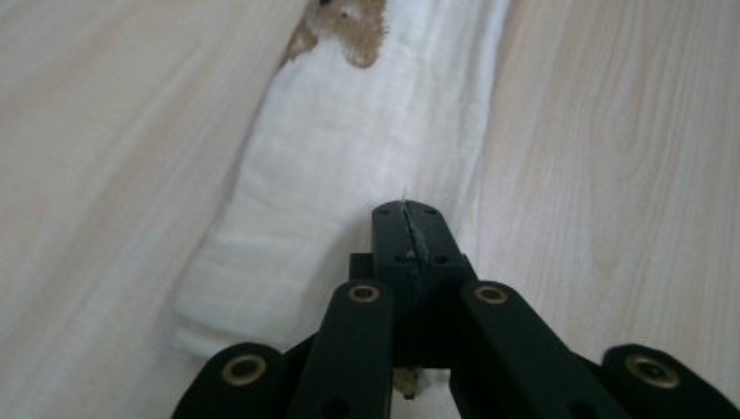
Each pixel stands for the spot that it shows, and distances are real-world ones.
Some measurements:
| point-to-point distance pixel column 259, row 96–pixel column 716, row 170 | 17.8 centimetres |
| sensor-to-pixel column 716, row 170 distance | 14.9 centimetres |
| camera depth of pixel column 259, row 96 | 13.2 centimetres |
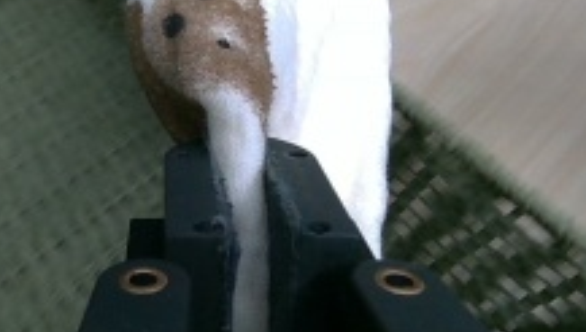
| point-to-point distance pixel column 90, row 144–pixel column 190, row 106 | 21.9 centimetres |
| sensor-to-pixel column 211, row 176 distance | 9.2 centimetres |
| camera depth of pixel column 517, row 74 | 40.7 centimetres |
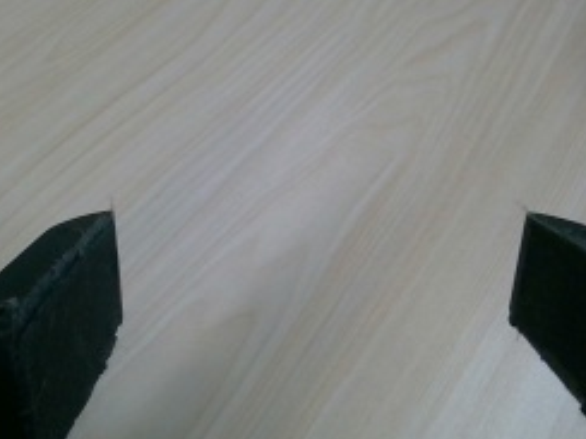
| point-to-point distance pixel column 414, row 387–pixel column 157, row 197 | 14.8 centimetres |
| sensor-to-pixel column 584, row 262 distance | 8.1 centimetres |
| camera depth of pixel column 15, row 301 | 6.5 centimetres |
